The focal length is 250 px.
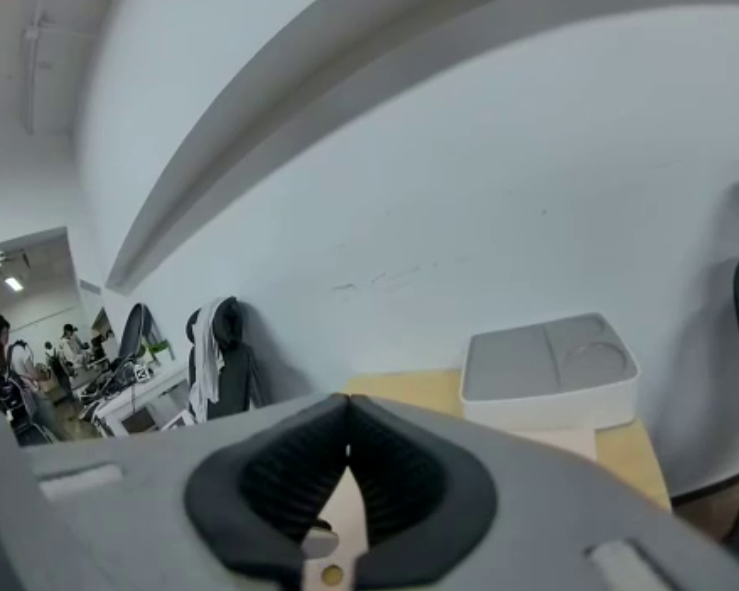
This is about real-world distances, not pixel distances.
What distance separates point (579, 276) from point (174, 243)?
142.2cm

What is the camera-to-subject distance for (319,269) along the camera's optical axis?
0.652m

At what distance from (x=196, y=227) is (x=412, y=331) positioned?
34.85 inches

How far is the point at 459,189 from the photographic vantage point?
17.54 inches

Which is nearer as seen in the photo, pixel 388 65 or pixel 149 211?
pixel 388 65

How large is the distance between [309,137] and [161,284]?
128.8 cm

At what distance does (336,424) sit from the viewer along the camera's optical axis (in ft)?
0.325

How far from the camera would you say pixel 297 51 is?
367 mm

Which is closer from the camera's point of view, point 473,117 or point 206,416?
point 473,117

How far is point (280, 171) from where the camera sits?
0.595 meters

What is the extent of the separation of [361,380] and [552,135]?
27.36 inches

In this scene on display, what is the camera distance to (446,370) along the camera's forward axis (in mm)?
590

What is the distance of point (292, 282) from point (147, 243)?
3.779 feet

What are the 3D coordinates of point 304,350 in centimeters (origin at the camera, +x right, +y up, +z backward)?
(-20.5, -17.7, -79.3)

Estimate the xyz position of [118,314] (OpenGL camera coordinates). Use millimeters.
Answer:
(-2345, -247, -1783)

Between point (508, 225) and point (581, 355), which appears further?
point (508, 225)

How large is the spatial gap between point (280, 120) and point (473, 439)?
72.4 centimetres

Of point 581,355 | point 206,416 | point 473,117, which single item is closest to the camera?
point 581,355

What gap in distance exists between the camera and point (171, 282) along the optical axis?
1113mm

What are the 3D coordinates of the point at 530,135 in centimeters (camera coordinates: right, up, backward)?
(28.8, 27.0, -35.8)

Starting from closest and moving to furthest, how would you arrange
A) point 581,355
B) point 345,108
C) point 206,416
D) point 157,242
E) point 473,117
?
point 581,355 → point 473,117 → point 345,108 → point 206,416 → point 157,242

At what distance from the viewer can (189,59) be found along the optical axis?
0.398 metres

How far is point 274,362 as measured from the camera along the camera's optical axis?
89.4 cm
